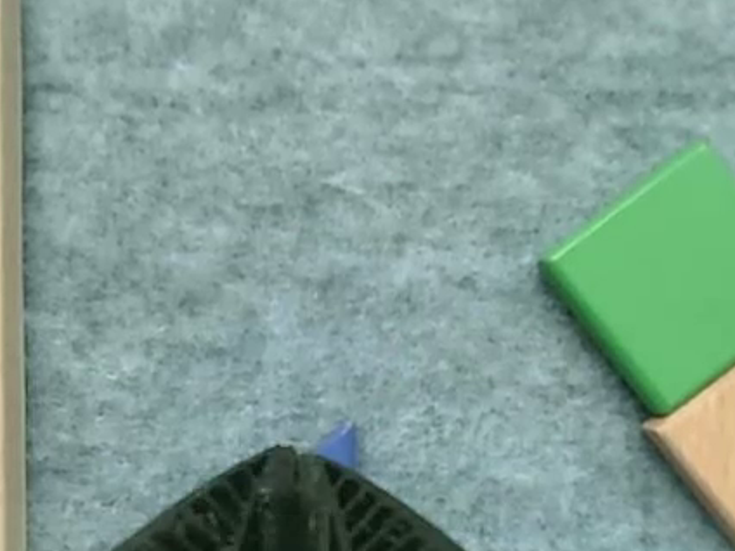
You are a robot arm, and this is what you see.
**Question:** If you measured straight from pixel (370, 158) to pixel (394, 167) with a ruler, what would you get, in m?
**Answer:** 0.005 m

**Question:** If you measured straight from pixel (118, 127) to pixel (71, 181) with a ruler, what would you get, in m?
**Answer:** 0.013 m

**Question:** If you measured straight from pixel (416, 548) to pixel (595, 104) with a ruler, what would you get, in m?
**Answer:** 0.089 m

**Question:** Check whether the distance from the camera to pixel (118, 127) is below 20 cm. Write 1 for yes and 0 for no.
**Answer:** 1

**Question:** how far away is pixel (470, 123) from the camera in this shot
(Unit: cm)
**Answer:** 14.8 cm

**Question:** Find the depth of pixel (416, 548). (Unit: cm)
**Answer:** 10.2 cm

